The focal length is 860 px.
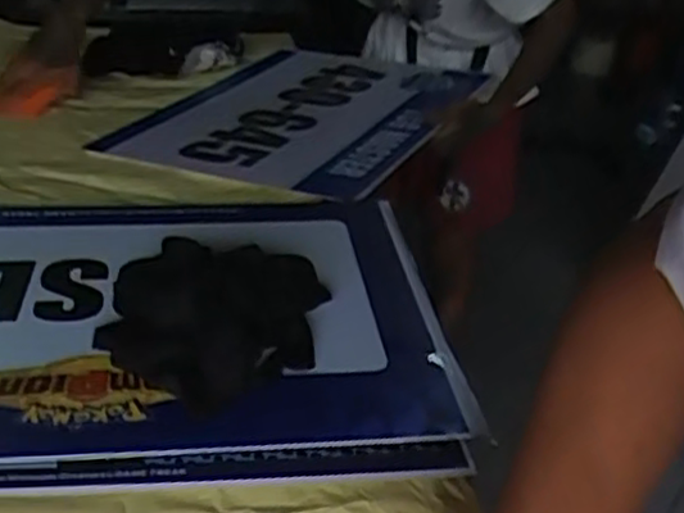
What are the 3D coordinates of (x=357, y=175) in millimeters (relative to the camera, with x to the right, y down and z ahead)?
(20, -109, 1151)

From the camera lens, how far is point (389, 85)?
58.30 inches

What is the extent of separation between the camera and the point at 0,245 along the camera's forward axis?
0.941m

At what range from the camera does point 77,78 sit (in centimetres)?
124.7

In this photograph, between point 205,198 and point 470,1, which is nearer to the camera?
point 205,198

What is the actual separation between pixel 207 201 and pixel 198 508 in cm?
51.1

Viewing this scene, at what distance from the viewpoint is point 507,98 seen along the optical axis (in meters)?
1.467

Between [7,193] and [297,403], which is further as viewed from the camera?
[7,193]

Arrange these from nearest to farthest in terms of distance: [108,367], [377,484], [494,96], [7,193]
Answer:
[377,484] < [108,367] < [7,193] < [494,96]

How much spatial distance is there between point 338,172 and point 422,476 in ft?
1.898

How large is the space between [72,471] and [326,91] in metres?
0.919

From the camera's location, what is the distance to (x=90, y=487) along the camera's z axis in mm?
621

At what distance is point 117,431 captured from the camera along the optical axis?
25.43 inches

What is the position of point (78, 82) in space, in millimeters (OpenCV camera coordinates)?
(-389, -257, 1252)

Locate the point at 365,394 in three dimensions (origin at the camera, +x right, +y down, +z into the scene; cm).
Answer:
(1.9, 11.5, 71.9)

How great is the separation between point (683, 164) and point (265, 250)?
6.010 ft

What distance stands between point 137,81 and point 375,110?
0.384 metres

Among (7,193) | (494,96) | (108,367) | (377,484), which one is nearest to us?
(377,484)

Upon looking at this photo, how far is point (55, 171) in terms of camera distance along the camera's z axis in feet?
3.682

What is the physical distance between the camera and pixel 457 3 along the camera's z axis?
1.453 meters

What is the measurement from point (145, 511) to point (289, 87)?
0.943 meters

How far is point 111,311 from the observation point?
2.591 ft
